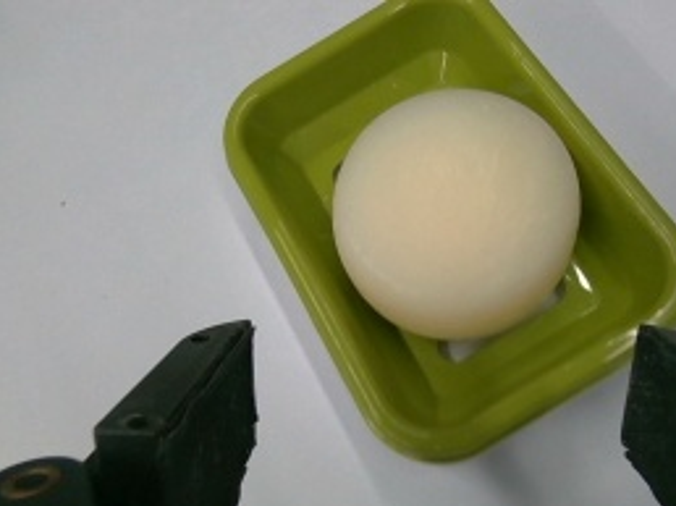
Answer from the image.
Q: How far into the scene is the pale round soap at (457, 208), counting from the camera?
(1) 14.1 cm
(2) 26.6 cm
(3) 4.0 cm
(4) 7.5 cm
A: 1
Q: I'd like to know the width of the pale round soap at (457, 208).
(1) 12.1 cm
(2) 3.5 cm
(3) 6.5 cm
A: 3
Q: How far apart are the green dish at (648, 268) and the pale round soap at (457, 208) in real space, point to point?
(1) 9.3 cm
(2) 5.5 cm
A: 2
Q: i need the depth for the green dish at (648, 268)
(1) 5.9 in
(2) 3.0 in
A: 1
